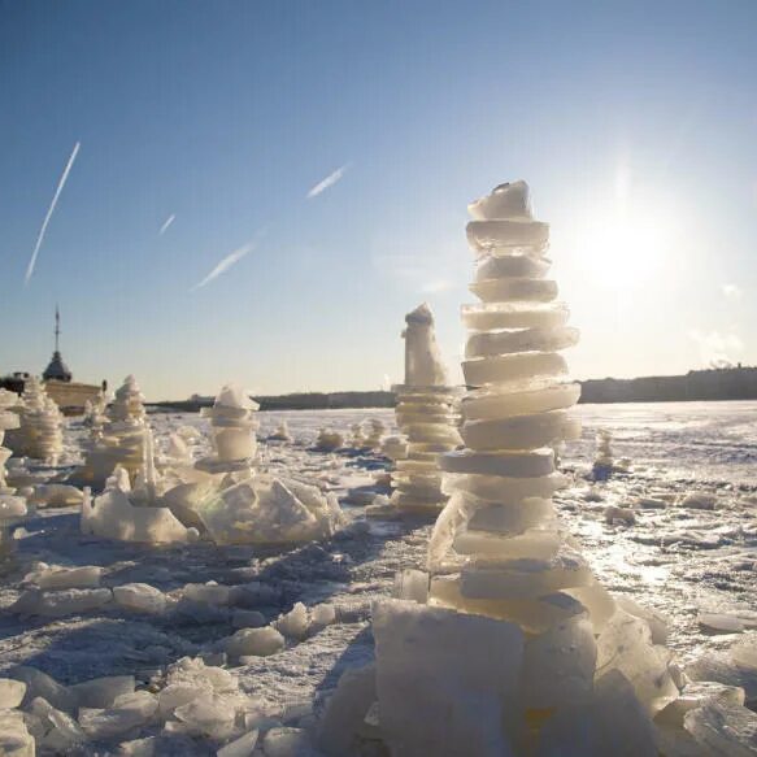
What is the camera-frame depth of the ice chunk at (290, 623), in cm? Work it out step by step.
Edges: (280, 633), (307, 607)
Actual size across the view ≈ 20.1 cm
Apparent size = √((307 - 280)² + (633 - 607)²) = 37 px
Focal length ≈ 590 px
Depth = focal length · actual size / apparent size = 590 · 20.1 / 37 = 320.5 cm
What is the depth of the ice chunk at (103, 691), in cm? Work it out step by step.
Edges: (74, 700), (135, 683)
Actual size across the view ≈ 25.8 cm
Apparent size = √((135 - 74)² + (700 - 683)²) = 63 px
Depth = focal length · actual size / apparent size = 590 · 25.8 / 63 = 241.6 cm
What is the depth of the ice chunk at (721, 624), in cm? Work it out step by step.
Edges: (697, 623), (743, 623)
Actual size across the view ≈ 24.8 cm
Apparent size = 743 - 697 = 46 px
Depth = focal length · actual size / apparent size = 590 · 24.8 / 46 = 318.1 cm
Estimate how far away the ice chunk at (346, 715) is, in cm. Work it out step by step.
Edges: (352, 668), (352, 756)
Actual size across the view ≈ 30.9 cm
Apparent size = 756 - 668 = 88 px
Depth = focal length · actual size / apparent size = 590 · 30.9 / 88 = 207.2 cm
